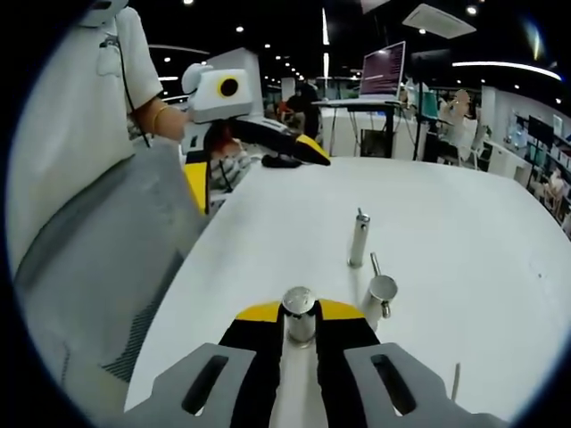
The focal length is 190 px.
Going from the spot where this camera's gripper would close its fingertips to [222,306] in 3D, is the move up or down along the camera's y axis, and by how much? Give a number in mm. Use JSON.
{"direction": "down", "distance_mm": 28}

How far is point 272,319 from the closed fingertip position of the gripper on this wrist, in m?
0.046

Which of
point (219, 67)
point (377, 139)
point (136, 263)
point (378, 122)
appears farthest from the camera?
point (219, 67)

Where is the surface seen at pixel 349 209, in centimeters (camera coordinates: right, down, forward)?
(8.6, -1.2, 29.1)

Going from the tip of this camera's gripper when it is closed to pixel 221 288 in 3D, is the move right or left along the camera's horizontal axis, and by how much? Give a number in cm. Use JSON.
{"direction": "left", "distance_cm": 8.3}

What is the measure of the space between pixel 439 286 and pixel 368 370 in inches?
7.02

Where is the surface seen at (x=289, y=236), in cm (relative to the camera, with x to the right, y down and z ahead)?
(-0.7, 2.5, 24.9)

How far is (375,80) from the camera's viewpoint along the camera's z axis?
1.829 ft

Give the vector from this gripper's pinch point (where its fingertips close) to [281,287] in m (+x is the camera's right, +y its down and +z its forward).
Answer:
(-0.018, 0.010, 0.058)

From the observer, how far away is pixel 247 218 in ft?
0.956

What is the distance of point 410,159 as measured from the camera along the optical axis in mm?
1691

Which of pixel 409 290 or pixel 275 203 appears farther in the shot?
pixel 275 203

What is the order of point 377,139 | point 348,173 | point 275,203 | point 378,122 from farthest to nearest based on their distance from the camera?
point 377,139
point 378,122
point 348,173
point 275,203

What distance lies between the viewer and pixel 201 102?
0.539 feet

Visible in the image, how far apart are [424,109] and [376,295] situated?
6.279 ft

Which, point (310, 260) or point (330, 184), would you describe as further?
point (330, 184)

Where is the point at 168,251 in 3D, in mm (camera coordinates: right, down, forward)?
(-192, 52, 236)

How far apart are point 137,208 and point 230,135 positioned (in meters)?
0.171

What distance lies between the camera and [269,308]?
9.6 cm

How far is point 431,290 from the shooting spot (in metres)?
0.153

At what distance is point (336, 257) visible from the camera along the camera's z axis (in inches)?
8.36

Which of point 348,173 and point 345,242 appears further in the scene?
point 348,173

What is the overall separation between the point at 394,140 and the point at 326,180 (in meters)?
1.794

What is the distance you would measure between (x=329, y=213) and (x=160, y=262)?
0.886 ft

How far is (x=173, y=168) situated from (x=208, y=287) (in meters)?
0.204

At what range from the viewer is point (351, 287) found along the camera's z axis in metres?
0.176

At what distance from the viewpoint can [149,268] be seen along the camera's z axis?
203 millimetres
